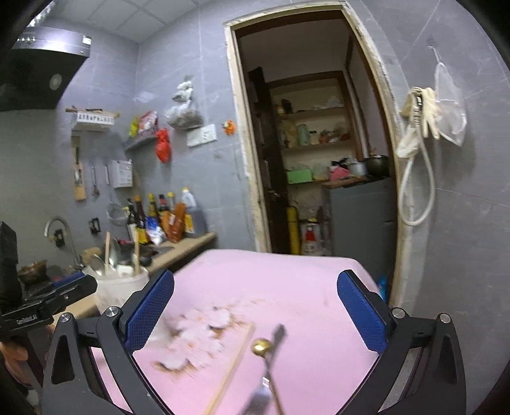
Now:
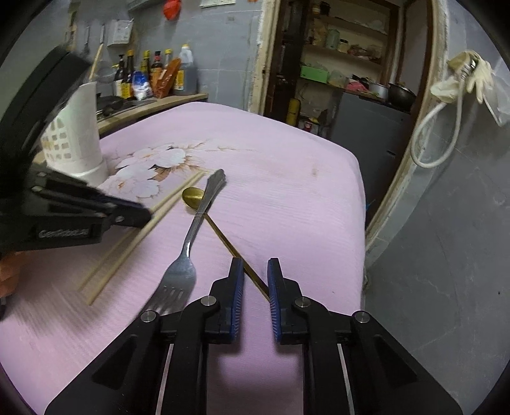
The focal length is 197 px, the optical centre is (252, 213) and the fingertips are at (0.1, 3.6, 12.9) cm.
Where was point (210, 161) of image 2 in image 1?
[249, 314]
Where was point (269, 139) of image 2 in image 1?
[287, 282]
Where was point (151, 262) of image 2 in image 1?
[242, 400]
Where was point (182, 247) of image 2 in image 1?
[260, 380]
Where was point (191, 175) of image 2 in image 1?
[242, 330]
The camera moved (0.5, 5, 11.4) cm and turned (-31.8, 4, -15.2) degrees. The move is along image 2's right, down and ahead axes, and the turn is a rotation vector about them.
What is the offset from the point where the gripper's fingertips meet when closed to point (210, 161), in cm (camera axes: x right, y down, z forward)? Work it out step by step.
In image 1: (249, 314)
Lens distortion: too large to triangulate
Depth by eye: about 25.0 cm
Right of the camera: about -5.6 cm
Down from the camera: about -6.9 cm
From the fingertips = (right, down, depth) - fingertips = (-5.6, -6.9, 25.0) - (0.1, 3.6, 12.9) = (-5.7, -10.5, 12.1) cm
Between the fingers? no
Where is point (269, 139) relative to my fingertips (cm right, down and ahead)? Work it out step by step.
In image 1: (287, 282)
Lens distortion: too large to triangulate
Depth by eye: about 32.4 cm
Right of the camera: about 2.9 cm
Down from the camera: about -12.7 cm
From the fingertips = (right, down, depth) - fingertips = (2.9, -12.7, 32.4) - (0.1, 3.6, 12.9) = (2.8, -16.3, 19.5) cm
Between the fingers? no
